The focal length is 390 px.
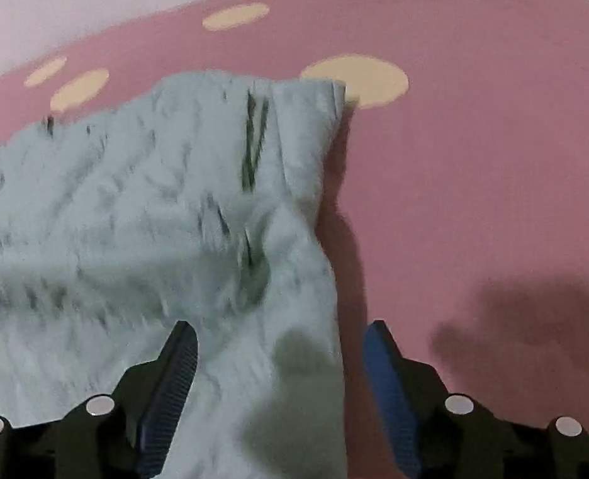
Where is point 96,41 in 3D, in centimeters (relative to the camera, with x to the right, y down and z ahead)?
(-42.2, -42.9, 68.2)

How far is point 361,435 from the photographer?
0.182 meters

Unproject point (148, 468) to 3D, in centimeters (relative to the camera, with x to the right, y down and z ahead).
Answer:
(-2.9, 4.7, 6.6)

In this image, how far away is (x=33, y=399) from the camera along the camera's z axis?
7.77 inches

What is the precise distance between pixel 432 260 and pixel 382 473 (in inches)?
5.36

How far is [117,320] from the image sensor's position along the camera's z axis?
0.220 meters

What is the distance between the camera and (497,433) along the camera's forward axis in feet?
0.216

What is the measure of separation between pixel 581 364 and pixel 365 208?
184mm

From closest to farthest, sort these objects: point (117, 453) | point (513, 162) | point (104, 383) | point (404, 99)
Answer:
point (117, 453), point (104, 383), point (513, 162), point (404, 99)

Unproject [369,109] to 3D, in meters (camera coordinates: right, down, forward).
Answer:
(0.072, -0.124, 0.355)

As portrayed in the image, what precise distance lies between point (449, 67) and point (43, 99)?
0.638 m

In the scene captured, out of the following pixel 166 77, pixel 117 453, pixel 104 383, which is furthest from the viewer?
pixel 166 77

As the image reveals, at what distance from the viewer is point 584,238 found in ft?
0.760

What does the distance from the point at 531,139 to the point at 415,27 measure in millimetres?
264

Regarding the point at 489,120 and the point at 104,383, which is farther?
the point at 489,120

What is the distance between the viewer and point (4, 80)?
73.8cm

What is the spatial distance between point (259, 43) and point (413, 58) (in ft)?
0.699

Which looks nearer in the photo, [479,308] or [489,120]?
[479,308]

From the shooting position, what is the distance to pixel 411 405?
7.8cm

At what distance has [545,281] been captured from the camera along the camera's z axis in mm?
218

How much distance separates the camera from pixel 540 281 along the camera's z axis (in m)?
0.220

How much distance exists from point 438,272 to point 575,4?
2.472 ft

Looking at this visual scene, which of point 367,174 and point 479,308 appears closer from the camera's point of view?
point 479,308
